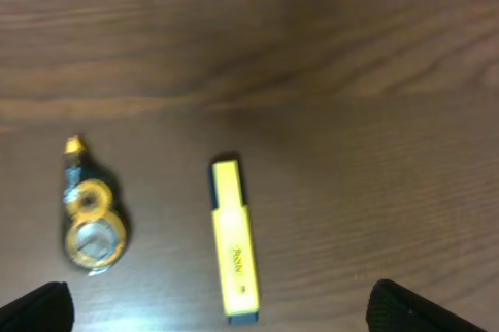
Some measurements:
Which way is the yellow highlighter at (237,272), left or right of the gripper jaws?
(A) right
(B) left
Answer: (A) right
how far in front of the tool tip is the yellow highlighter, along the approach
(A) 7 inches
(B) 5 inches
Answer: (B) 5 inches
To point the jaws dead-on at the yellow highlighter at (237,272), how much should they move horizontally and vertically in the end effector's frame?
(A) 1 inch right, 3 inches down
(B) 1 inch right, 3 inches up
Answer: (A) 1 inch right, 3 inches down
